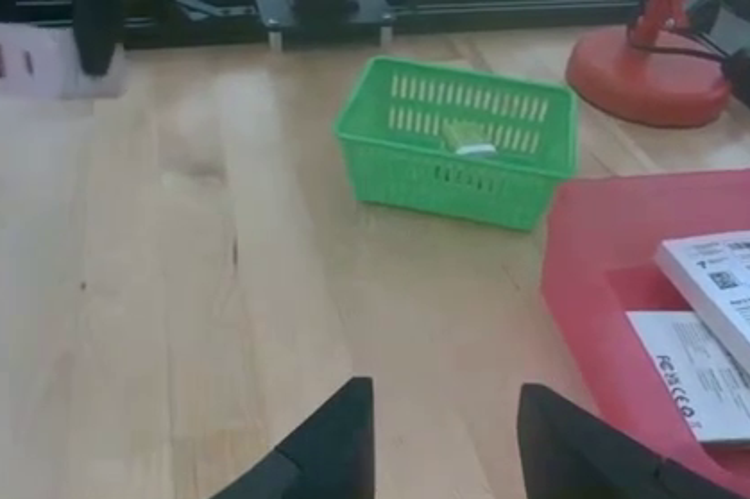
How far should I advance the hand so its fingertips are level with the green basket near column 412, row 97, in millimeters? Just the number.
373
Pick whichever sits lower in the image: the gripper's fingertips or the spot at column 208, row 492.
the spot at column 208, row 492
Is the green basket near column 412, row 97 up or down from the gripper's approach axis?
up
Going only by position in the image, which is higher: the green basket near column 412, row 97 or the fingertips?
the green basket near column 412, row 97
